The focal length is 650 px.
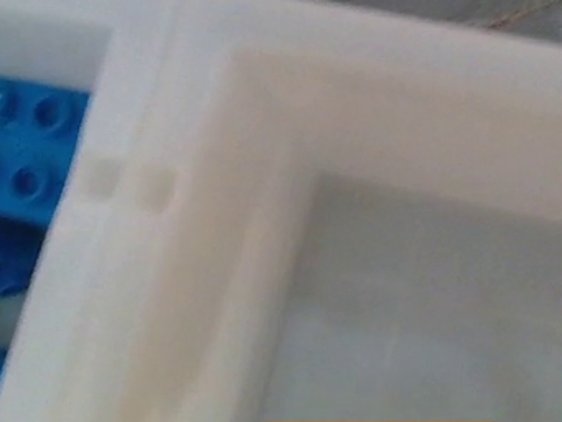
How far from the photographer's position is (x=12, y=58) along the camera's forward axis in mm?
145

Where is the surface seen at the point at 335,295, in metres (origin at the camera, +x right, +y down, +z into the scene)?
(0.015, 0.022, 0.169)

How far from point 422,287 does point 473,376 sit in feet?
0.09

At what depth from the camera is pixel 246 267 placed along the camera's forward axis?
0.13 meters

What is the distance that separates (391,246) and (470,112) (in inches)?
2.78

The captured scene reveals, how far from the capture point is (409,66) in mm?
97

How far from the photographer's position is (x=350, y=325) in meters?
0.17

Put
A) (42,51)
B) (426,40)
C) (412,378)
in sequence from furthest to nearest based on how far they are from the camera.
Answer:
(412,378) → (42,51) → (426,40)

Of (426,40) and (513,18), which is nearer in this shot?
(426,40)

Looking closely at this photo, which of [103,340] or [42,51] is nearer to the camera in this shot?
[103,340]

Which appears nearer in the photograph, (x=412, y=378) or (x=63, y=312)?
(x=63, y=312)

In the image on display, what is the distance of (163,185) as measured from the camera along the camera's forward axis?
10.2 cm

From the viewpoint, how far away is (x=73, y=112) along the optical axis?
0.505 ft

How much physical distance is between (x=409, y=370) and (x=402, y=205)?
0.140ft

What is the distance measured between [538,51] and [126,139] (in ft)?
0.21

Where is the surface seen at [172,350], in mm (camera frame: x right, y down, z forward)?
(-18, 23, 108)

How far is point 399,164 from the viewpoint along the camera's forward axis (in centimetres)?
14.0

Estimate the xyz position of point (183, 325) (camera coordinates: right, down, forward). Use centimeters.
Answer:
(-1.6, 1.9, 11.1)

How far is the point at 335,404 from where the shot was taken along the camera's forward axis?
164mm

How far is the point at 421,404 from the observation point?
0.16 meters

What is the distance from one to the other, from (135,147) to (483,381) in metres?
0.10

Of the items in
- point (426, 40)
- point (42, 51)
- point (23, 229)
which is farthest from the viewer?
point (23, 229)

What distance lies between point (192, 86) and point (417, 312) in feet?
0.29
